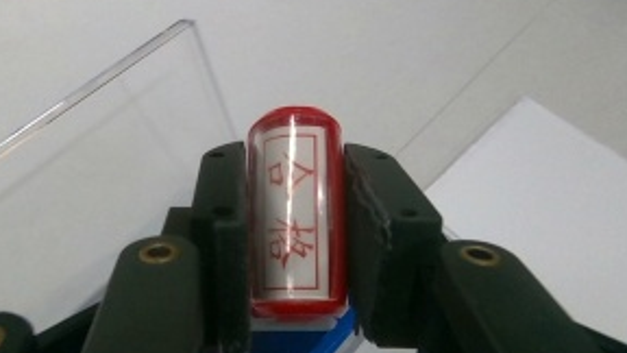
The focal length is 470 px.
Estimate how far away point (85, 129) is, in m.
0.265
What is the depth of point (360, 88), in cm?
28.2
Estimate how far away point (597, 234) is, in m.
0.238
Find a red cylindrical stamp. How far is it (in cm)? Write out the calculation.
Position in the image: (294, 136)
Edge pixels: (294, 107), (298, 316)
Span in the image = sqrt((298 - 294)^2 + (316 - 107)^2) = 209 px
Physical span: about 4.6 cm
Depth = focal length * physical span / span in the image = 470 * 4.6 / 209 = 10.3 cm
